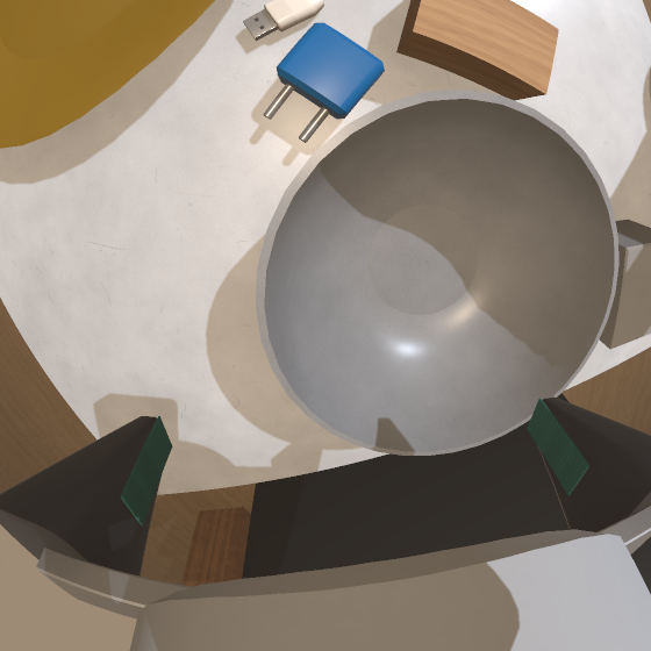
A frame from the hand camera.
<question>How far does the camera sit from pixel column 499, row 472? Tell me briefly.</question>
<answer>About 15.9 inches.</answer>
<question>Depth of the USB stick @ column 281, row 15 from the viewer? Tell me briefly.</question>
<answer>Close to 4.1 inches.</answer>
<question>What's the depth to the plug @ column 326, row 74? Tell me briefly.</question>
<answer>4.3 inches.</answer>
<question>In this picture, how far from the camera is the block @ column 483, row 43? Tell me briefly.</question>
<answer>The camera is 3.7 inches from the block @ column 483, row 43.</answer>
